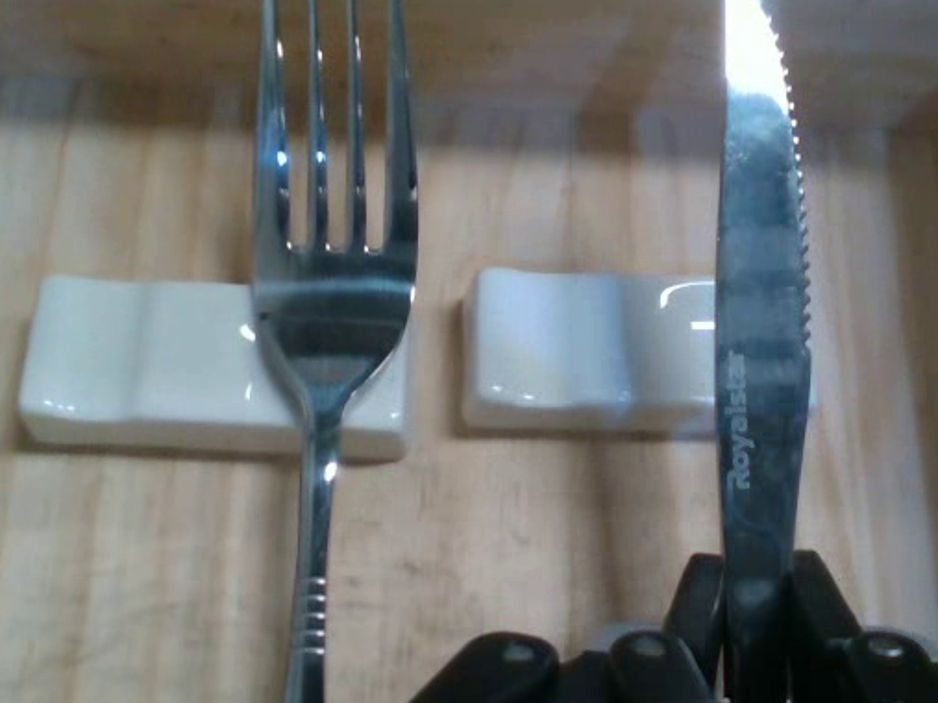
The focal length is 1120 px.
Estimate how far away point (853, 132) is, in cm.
28.1
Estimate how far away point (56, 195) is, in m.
0.25
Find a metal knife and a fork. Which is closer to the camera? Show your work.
Metal knife: at (761, 276), depth ≈ 17.4 cm
Fork: at (330, 304), depth ≈ 22.3 cm
Compare the depths: 17.4 < 22.3
Answer: metal knife
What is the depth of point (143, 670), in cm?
22.0
